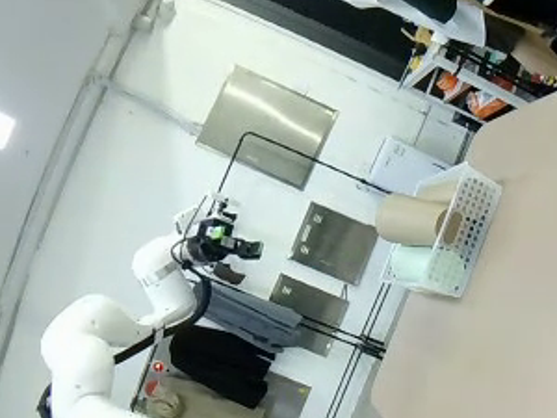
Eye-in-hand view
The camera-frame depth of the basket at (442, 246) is 3.3 ft.
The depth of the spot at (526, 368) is 2.3 ft.
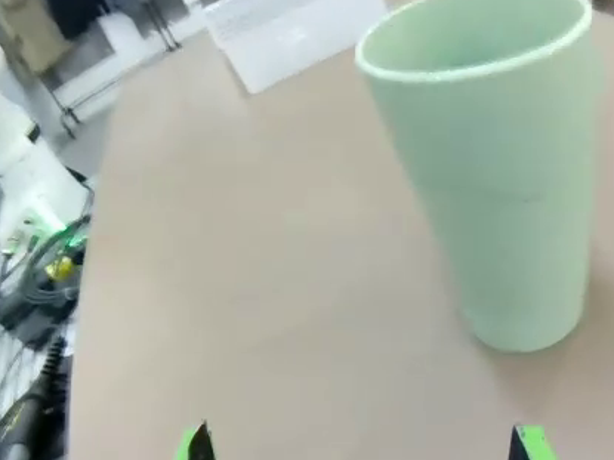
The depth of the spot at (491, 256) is 0.7 ft.
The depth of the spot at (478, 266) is 0.7 ft.
